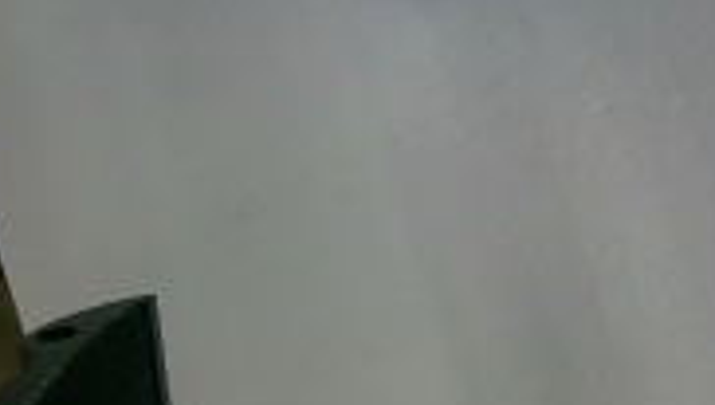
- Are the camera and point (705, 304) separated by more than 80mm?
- Yes
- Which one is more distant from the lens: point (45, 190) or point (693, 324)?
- Point (45, 190)
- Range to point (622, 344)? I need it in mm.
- 210mm
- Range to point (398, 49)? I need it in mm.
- 236mm
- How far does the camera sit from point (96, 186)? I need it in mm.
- 247mm
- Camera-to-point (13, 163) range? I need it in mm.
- 253mm
